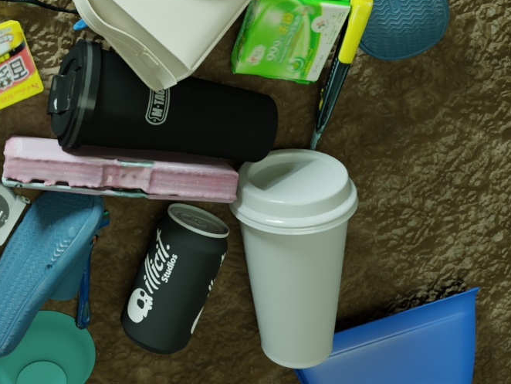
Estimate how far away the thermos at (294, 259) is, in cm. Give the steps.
Opposite edges: (316, 150), (278, 364)
Real span across the line of sight ~ 23.5 cm
Span in the image = sqrt((316 - 278)**2 + (364 - 150)**2) = 217 px
Focal length ~ 710 px
Depth = focal length * real span / span in the image = 710 * 23.5 / 217 = 76.9 cm
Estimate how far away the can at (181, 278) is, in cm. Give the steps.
Opposite edges: (203, 209), (146, 349)
Real span across the line of sight ~ 16.4 cm
Span in the image = sqrt((203 - 146)**2 + (349 - 209)**2) = 151 px
Depth = focal length * real span / span in the image = 710 * 16.4 / 151 = 77.1 cm
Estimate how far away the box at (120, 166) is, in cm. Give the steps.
Opposite edges: (4, 160), (238, 183)
Real span across the line of sight ~ 23.8 cm
Span in the image = sqrt((238 - 4)**2 + (183 - 160)**2) = 235 px
Depth = focal length * real span / span in the image = 710 * 23.8 / 235 = 71.9 cm
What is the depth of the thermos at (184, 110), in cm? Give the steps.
Opposite edges: (48, 93), (277, 110)
Real span across the line of sight ~ 22.9 cm
Span in the image = sqrt((277 - 48)**2 + (110 - 93)**2) = 230 px
Depth = focal length * real span / span in the image = 710 * 22.9 / 230 = 70.7 cm
